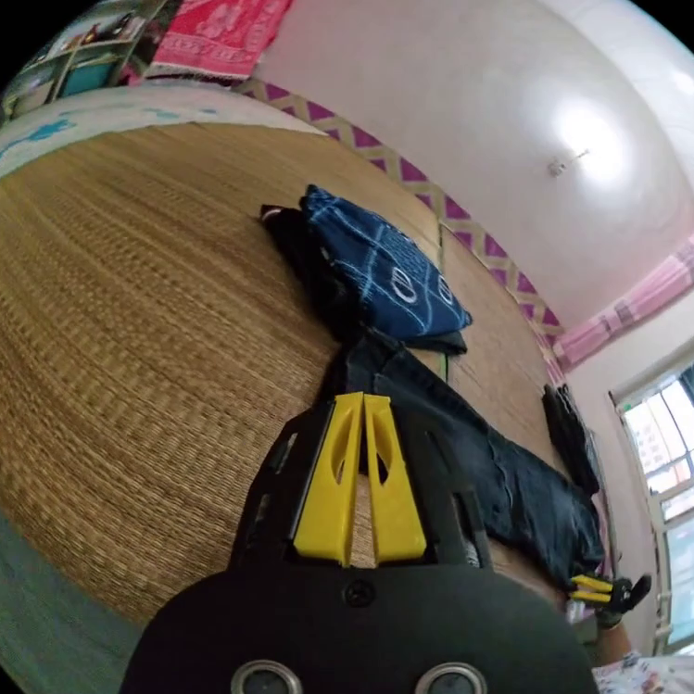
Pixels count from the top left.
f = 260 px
Estimate how far from the lens the surface at (457, 485) is. Measure in millimeters. A rough figure will do.
=> 68 millimeters
Say which is more distant from the camera: the surface at (466, 584) or the surface at (231, 233).
=> the surface at (231, 233)
In this picture, how far from the camera is the surface at (198, 424)? Measure in millimeters. A rough figure will do.
=> 205 millimeters
The surface at (346, 344) and the surface at (457, 485): distance? Measure in millimeters. A rough figure will do.
=> 283 millimeters
